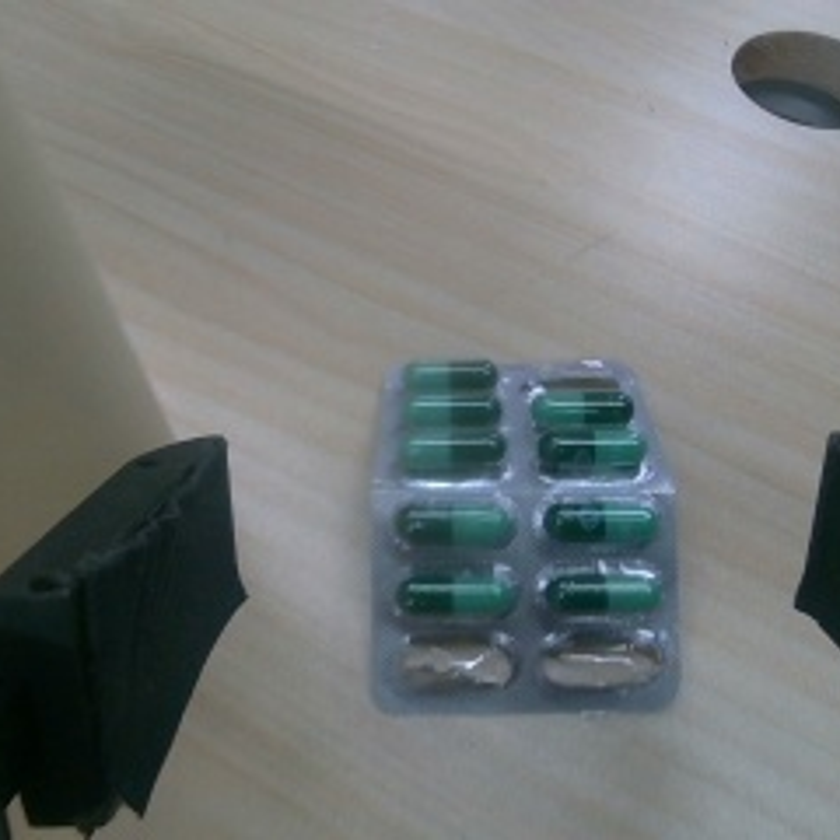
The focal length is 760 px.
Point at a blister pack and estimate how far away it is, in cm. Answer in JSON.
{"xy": [519, 484], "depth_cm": 14.8}
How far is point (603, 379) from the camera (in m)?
0.172
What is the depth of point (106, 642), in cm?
6.6
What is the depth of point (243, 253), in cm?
19.6
